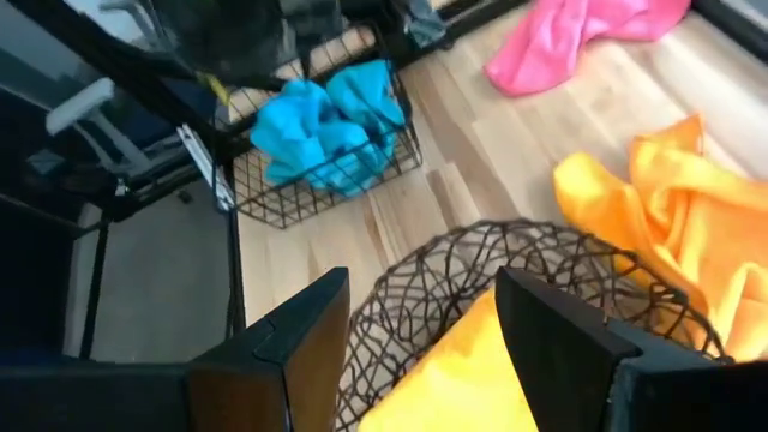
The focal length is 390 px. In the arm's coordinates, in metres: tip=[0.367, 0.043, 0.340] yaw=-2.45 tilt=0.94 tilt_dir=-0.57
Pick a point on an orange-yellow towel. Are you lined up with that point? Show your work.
Orange-yellow towel: pixel (684, 216)
Going straight down, the gripper lands at: (532, 395)
Offset right in the image ≈ 0.172 m
Offset up in the image ≈ 0.153 m
Image right, in the arm's axes = (cos(yaw), sin(yaw)) = (cos(-2.45), sin(-2.45)) = (-0.770, -0.638)
Image up, in the arm's axes = (-sin(yaw), cos(yaw)) = (0.638, -0.770)
Move = offset right × image right + offset up × image up = 0.172 × (-0.770, -0.638) + 0.153 × (0.638, -0.770) = (-0.035, -0.228) m
New position = tip + move = (0.367, 0.043) + (-0.035, -0.228) = (0.332, -0.185) m
Distance to move = √((-0.035)² + (-0.228)²) = 0.231 m
Lined up (within 0.02 m)? 0.231 ≥ 0.02, so no
